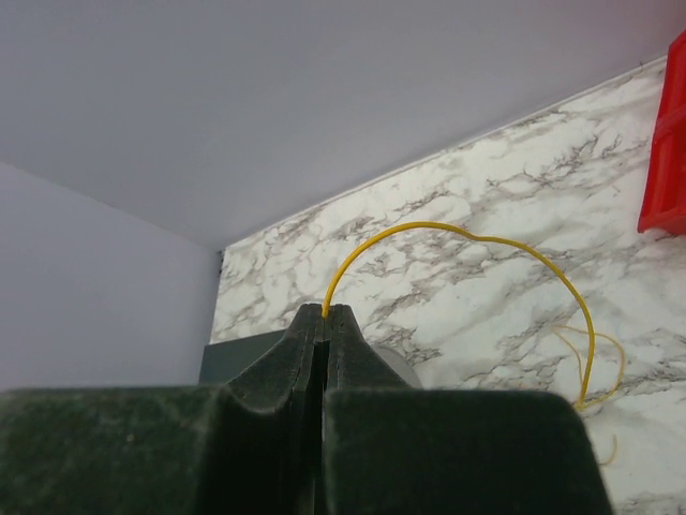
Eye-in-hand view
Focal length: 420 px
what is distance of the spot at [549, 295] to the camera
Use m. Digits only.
0.51
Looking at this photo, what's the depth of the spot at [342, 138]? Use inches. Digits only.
27
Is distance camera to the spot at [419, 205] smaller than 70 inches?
Yes
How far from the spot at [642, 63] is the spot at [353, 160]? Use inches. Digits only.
17
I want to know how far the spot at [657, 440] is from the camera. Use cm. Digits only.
40
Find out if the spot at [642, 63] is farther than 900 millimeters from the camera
No
